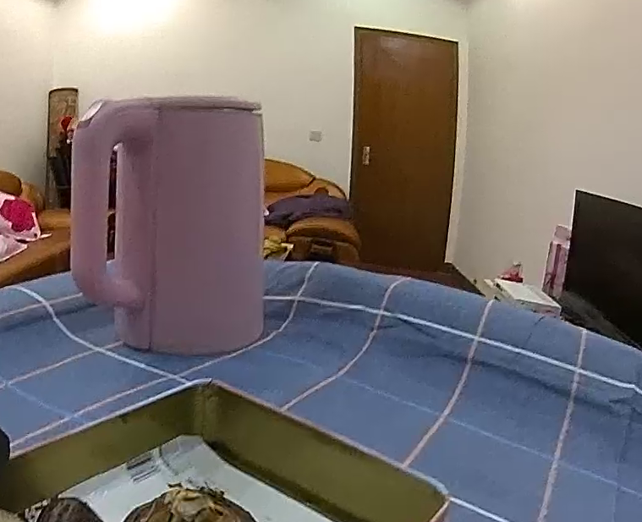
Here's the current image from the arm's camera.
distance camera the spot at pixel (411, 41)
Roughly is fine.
424 centimeters
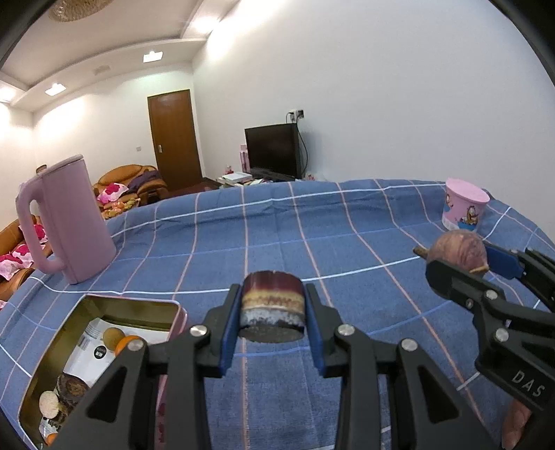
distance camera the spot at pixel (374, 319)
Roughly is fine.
18 centimeters
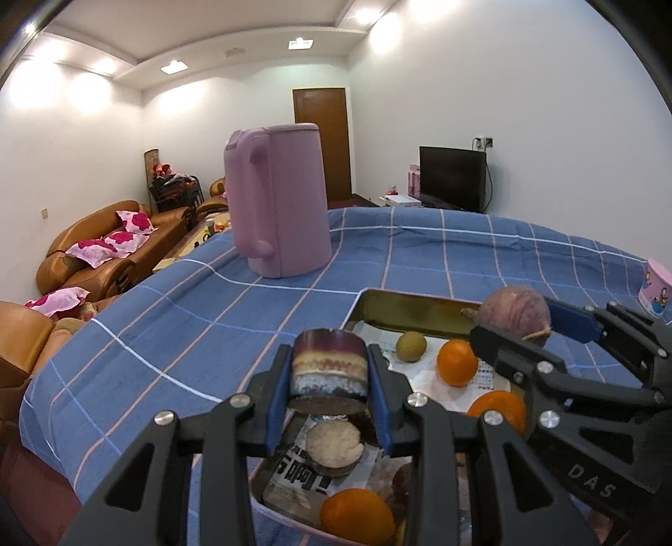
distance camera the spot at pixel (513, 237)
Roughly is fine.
35 centimeters
